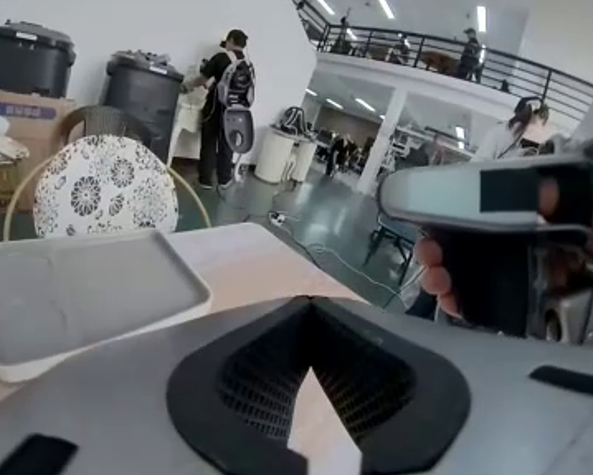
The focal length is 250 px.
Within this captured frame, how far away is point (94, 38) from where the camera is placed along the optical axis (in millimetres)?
1303

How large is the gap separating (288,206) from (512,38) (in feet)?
19.545

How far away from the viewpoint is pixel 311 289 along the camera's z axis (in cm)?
54.0

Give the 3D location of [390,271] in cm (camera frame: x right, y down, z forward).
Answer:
(96.7, 37.4, 254.3)

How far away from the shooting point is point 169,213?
728mm

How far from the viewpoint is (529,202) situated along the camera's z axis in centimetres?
8.0

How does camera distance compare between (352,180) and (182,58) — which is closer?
(182,58)

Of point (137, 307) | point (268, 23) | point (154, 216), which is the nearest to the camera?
point (137, 307)

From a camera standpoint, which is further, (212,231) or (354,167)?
(354,167)

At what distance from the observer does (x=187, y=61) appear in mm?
2032

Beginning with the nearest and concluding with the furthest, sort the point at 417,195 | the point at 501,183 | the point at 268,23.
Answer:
1. the point at 501,183
2. the point at 417,195
3. the point at 268,23

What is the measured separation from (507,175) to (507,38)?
675.0 centimetres

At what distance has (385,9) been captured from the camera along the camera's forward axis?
428.7cm

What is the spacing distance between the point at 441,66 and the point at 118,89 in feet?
18.439

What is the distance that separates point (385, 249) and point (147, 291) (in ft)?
9.393

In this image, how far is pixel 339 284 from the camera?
58.3 centimetres

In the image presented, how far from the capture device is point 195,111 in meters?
2.151

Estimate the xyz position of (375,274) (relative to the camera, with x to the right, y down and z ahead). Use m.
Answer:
(0.759, 0.375, 2.395)

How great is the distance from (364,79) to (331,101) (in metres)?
1.638

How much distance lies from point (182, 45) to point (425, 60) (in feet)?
16.045

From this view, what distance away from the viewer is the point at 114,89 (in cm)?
130.0

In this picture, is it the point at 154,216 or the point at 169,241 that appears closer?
the point at 169,241

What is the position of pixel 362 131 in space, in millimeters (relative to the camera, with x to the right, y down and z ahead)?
(1681, -2639, 5742)
